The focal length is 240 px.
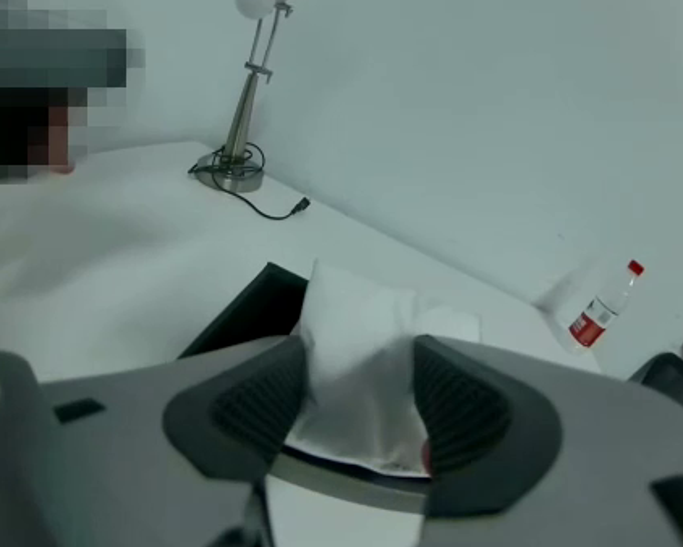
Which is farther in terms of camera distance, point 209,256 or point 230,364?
point 209,256

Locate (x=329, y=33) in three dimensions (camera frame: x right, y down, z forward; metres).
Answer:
(-0.033, -0.524, 0.377)

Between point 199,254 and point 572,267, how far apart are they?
720 mm

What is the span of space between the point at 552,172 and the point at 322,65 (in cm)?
54.9

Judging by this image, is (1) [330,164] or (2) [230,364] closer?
(2) [230,364]

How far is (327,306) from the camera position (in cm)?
12.7

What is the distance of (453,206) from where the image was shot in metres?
0.473

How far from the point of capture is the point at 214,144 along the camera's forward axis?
25.55 inches

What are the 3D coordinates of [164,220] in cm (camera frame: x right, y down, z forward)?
(-27.6, -6.9, 32.8)

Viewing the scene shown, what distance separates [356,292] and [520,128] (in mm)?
484

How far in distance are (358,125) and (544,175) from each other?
1.338ft

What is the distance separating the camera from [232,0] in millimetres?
372

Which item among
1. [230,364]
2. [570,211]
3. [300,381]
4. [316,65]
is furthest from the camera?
[316,65]

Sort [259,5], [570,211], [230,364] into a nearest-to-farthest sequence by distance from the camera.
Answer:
[230,364]
[259,5]
[570,211]

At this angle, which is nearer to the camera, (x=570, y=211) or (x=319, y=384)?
(x=319, y=384)

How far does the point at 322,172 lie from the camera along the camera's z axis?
0.550 meters

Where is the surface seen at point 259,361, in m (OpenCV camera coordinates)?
(-0.030, 0.033, 0.089)

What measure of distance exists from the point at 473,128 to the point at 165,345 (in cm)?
57.7

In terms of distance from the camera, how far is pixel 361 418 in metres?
0.117

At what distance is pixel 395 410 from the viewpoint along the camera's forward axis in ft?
0.385

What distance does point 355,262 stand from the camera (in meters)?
0.427

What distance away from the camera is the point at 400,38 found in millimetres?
337

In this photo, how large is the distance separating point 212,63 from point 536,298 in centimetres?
105.6
